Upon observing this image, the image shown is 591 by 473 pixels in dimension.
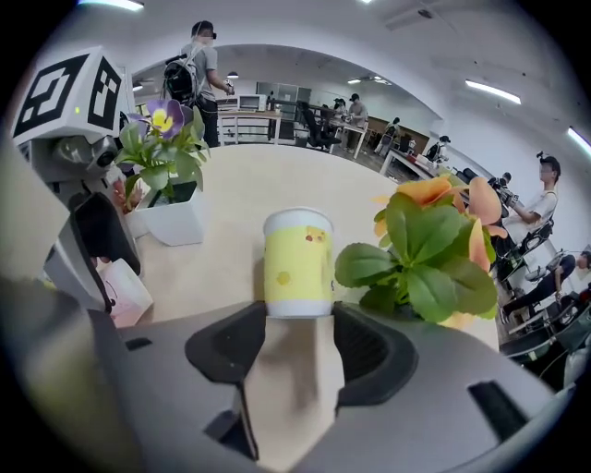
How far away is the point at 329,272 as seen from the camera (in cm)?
11.1

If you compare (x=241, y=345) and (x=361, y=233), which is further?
(x=361, y=233)

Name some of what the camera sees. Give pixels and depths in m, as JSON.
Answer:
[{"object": "orange-flowered plant", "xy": [420, 250], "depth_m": 0.059}, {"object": "yellow cup", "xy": [297, 263], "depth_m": 0.099}]

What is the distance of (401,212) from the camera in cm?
7.1

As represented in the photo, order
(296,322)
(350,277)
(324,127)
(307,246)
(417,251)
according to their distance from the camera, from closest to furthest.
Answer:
(417,251)
(350,277)
(307,246)
(296,322)
(324,127)

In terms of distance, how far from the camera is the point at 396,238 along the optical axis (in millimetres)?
71

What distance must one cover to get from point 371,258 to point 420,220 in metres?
0.035

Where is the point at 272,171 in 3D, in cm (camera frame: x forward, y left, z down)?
(33.9, 6.8, -16.5)

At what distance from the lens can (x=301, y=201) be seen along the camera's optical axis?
26.3cm

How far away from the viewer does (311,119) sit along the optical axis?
2088mm

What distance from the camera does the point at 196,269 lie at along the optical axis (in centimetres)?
14.1

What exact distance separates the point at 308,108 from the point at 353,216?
2.792 metres

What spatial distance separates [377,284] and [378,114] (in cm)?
583.3

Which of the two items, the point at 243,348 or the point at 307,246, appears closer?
the point at 243,348

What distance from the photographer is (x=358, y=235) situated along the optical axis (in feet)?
0.740

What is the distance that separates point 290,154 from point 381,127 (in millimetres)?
5269

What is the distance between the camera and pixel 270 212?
228 millimetres

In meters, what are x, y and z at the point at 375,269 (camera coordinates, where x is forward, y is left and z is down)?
(0.073, -0.043, 0.020)
